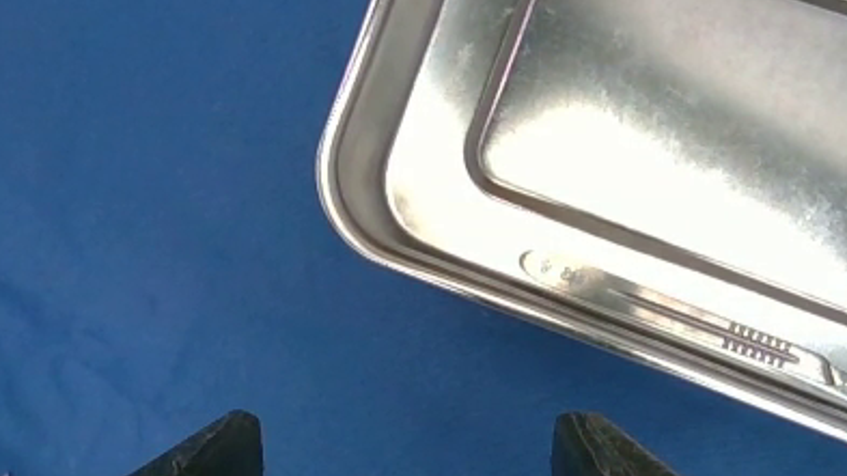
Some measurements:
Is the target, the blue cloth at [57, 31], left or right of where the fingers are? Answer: left
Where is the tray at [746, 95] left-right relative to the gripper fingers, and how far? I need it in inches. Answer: 4.1 in right
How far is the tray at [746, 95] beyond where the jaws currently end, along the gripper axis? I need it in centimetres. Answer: 14.4 cm
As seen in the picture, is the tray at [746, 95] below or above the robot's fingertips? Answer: above
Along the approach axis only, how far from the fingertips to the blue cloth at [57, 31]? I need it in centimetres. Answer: 19.7 cm
